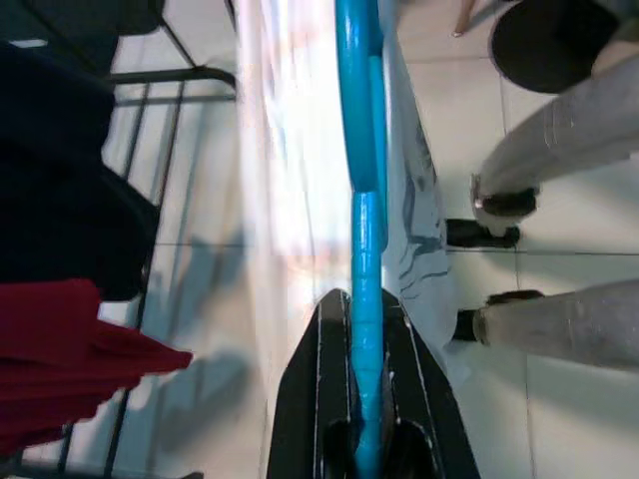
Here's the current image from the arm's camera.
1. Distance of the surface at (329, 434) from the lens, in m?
0.063
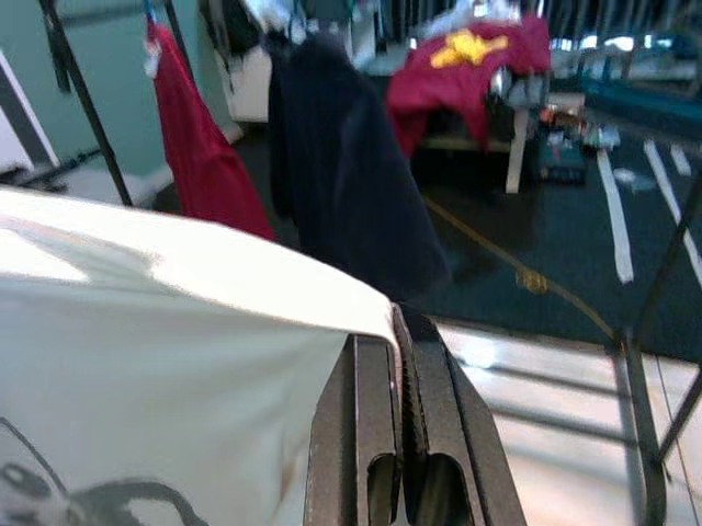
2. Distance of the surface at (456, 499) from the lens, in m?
0.069
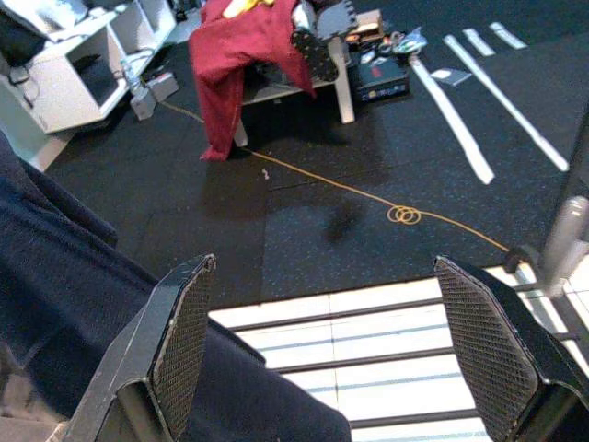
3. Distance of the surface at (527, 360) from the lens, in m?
0.069
